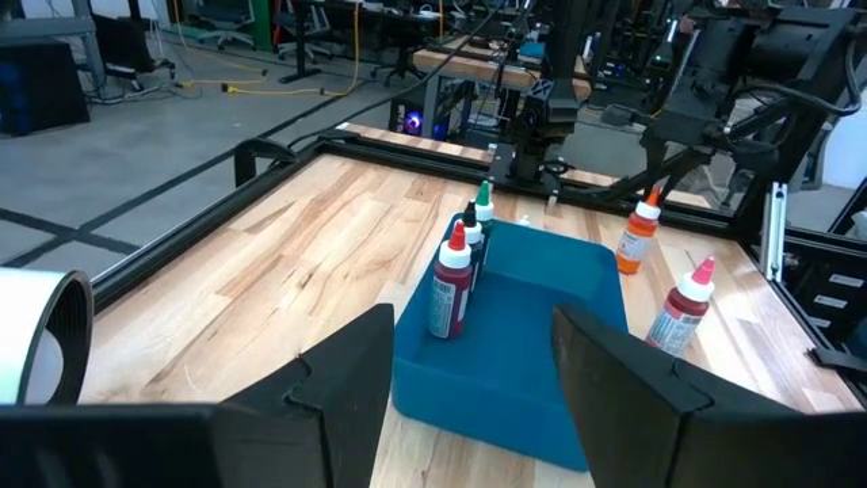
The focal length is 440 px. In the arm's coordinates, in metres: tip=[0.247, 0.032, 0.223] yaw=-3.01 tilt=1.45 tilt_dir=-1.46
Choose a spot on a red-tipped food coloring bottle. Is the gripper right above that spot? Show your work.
Red-tipped food coloring bottle: at (453, 266)
Going straight down, the gripper lands: below the picture
Gap right in the picture ≈ 0.021 m
Gap up in the picture ≈ 0.249 m
Picture right, in the arm's axes = (cos(yaw), sin(yaw)) = (cos(-3.01), sin(-3.01)) = (-0.991, -0.131)
Picture up, in the arm's axes = (-sin(yaw), cos(yaw)) = (0.131, -0.991)
Move = gap right * picture right + gap up * picture up = 0.021 * (-0.991, -0.131) + 0.249 * (0.131, -0.991) = (0.012, -0.250) m
New position = tip + move = (0.247, 0.032) + (0.012, -0.250) = (0.259, -0.218) m
Distance to move = sqrt(0.012^2 + (-0.250)^2) = 0.250 m
Lined up (within 0.02 m)? 0.250 >= 0.02, so no
